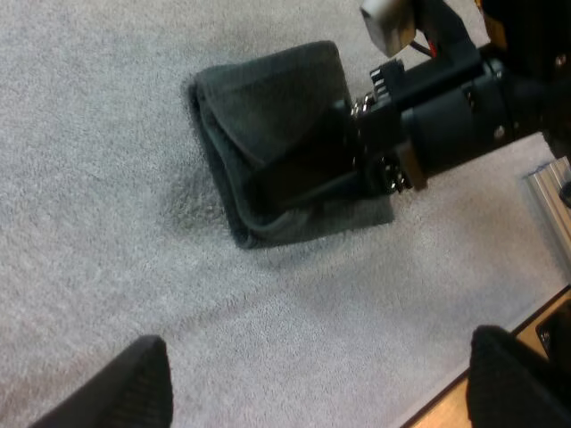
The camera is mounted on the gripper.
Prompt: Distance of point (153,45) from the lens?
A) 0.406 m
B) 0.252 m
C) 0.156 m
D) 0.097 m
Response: A)

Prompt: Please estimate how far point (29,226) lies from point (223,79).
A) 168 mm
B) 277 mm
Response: A)

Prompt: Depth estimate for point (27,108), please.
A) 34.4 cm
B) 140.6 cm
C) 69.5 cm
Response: A)

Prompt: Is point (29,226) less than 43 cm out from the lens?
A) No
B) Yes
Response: B)

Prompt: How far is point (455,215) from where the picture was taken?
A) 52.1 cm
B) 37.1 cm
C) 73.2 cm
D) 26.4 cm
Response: A)

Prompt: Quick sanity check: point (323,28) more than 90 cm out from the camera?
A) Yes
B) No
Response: B)

